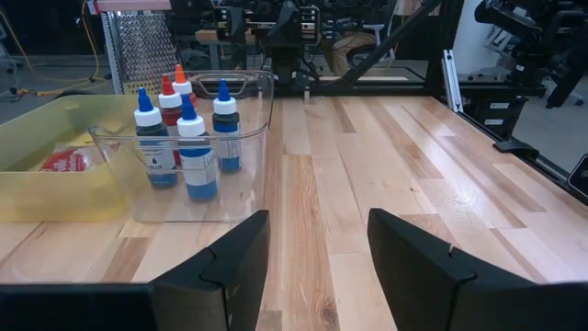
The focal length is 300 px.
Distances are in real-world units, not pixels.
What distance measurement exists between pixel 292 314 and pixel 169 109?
298mm

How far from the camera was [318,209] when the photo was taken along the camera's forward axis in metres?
0.353

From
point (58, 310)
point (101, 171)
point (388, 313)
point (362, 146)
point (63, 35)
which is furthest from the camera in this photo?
point (63, 35)

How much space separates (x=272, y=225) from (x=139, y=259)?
13.5 centimetres

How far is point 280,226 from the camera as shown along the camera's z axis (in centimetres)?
32.8

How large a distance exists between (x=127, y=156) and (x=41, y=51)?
202.46 inches

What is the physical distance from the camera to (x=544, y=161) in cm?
44.7

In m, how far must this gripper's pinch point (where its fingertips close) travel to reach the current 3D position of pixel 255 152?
0.191

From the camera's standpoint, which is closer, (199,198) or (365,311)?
(365,311)

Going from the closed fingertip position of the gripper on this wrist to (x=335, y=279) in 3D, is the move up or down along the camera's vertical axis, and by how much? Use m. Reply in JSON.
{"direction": "down", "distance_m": 0.082}

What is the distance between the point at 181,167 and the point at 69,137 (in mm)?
333

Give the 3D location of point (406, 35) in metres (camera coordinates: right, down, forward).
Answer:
(0.265, -0.318, 0.707)

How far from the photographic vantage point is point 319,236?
0.316 meters

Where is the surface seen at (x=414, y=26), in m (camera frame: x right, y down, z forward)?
(0.267, -0.320, 0.664)

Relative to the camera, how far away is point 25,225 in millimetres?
323

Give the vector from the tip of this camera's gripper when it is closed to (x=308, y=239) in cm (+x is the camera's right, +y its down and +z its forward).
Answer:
(0.3, 5.5, 20.2)

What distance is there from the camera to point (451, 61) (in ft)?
2.213

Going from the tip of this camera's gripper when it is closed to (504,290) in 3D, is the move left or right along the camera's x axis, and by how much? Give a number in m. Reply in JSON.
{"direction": "right", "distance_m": 0.023}

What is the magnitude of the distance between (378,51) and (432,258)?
0.705 meters

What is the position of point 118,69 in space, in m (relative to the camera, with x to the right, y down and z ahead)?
(-0.330, -0.183, 0.546)

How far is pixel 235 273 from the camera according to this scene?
0.063 meters

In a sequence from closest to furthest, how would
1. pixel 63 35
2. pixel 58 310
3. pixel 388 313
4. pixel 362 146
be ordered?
pixel 58 310, pixel 388 313, pixel 362 146, pixel 63 35

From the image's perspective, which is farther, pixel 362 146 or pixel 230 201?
pixel 362 146

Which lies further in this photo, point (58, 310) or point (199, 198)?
point (199, 198)

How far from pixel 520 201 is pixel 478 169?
0.077 metres

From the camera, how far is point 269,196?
1.235 feet

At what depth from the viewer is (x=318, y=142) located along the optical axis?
506mm
